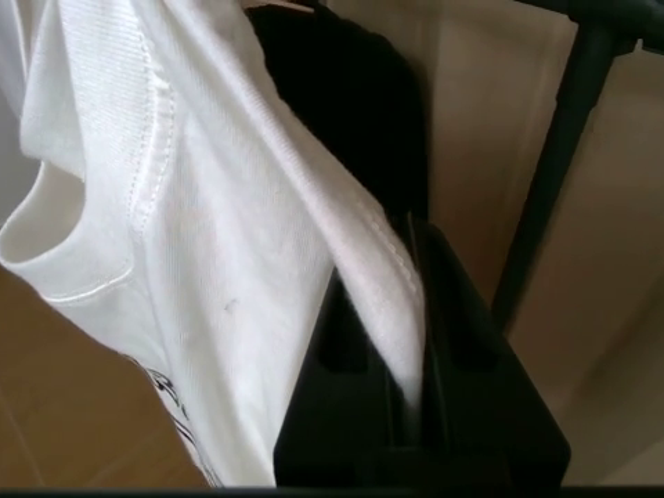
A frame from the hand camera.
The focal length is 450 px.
Tell me the distance between the camera and the spot at 435,98. Answer in mm. 585
What's the depth of the spot at 352,62 in this frame? Answer in mm. 552
Does the spot at 51,354 appear deeper in the image than the spot at 657,314? yes
